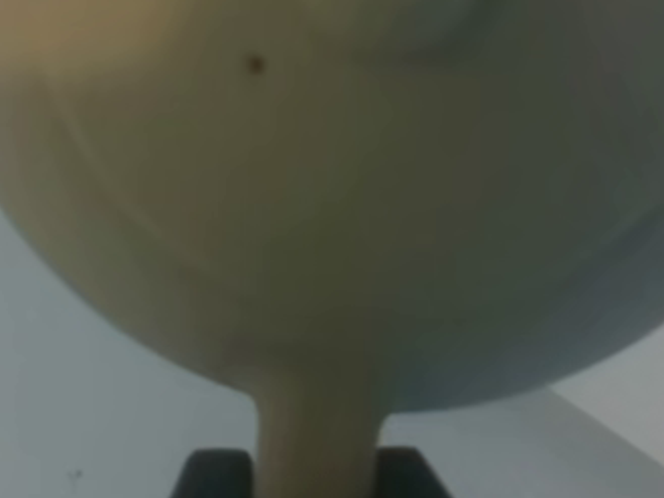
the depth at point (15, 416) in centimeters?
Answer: 37.8 cm
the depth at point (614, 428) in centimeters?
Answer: 41.8 cm
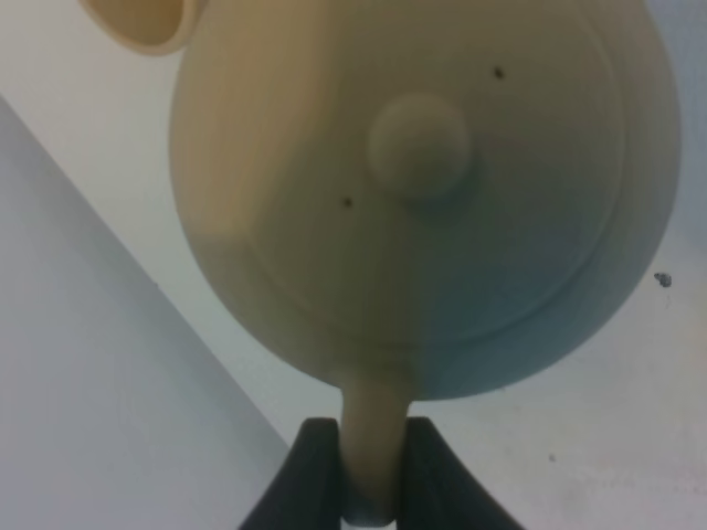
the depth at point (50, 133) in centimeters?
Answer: 35.0 cm
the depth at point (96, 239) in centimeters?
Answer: 37.3 cm
